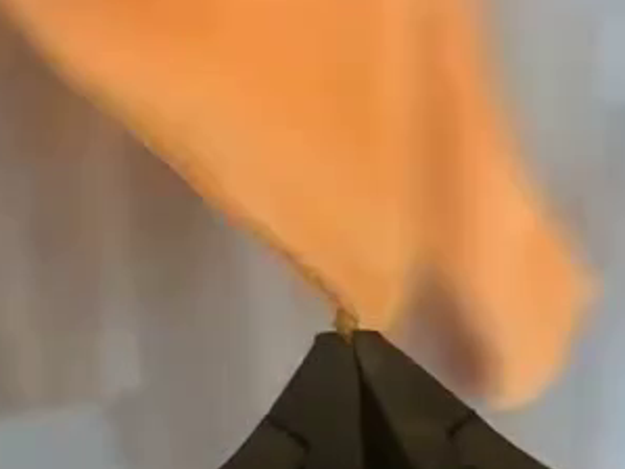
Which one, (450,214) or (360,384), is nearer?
(360,384)

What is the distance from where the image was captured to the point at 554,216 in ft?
0.87

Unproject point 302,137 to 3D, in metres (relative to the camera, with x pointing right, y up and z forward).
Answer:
(-0.003, 0.029, 0.203)

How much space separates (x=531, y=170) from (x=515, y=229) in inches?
0.94

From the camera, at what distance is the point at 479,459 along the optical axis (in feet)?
0.22

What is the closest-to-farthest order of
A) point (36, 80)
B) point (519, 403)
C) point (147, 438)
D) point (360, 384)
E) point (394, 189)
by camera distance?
1. point (360, 384)
2. point (36, 80)
3. point (147, 438)
4. point (394, 189)
5. point (519, 403)

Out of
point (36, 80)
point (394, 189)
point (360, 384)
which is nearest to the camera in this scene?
point (360, 384)

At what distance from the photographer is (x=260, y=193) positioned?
19.6 cm

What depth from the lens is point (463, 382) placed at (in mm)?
246

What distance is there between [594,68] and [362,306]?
0.14m

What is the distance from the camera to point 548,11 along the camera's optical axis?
255 mm

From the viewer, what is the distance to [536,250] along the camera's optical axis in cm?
25.7

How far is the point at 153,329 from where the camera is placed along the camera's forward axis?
191 millimetres

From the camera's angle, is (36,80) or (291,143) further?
(291,143)

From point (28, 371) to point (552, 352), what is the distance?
0.19m

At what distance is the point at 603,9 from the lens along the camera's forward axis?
268 mm

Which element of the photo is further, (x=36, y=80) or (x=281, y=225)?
(x=281, y=225)

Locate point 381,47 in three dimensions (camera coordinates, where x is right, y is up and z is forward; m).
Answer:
(0.021, 0.059, 0.217)

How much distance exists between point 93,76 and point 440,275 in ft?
0.43

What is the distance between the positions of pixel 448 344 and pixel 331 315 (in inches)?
1.93

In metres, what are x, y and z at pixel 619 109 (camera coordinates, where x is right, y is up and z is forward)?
(0.122, 0.049, 0.277)

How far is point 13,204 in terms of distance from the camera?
0.17 meters

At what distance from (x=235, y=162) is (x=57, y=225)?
51 mm
